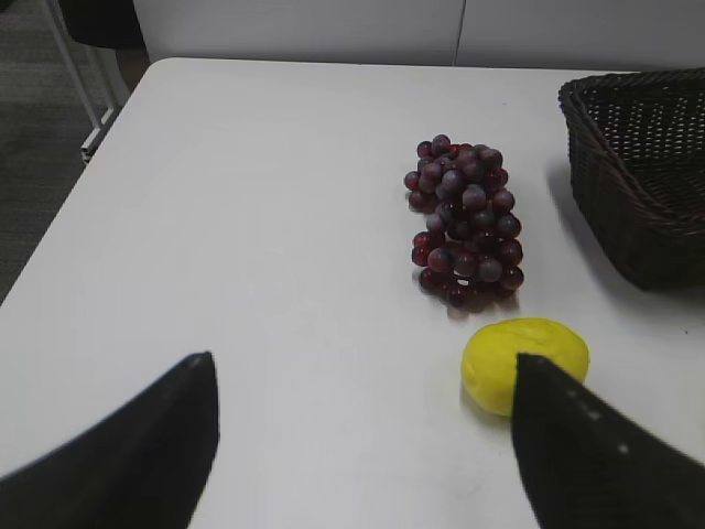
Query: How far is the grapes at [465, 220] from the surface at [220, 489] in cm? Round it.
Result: About 27 cm.
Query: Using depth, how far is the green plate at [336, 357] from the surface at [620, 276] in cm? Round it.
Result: I don't see the green plate anywhere in the frame.
